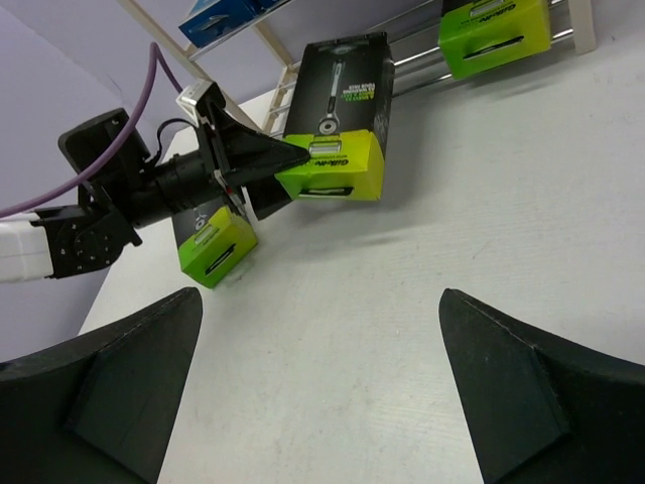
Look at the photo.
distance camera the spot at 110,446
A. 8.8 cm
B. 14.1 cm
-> A
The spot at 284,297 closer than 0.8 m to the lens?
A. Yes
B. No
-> A
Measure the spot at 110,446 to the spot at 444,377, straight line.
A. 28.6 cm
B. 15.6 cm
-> A
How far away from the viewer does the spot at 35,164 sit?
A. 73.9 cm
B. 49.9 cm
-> A
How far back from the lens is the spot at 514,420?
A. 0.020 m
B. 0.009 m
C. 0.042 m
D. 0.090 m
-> D
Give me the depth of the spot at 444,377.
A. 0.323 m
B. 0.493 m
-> A
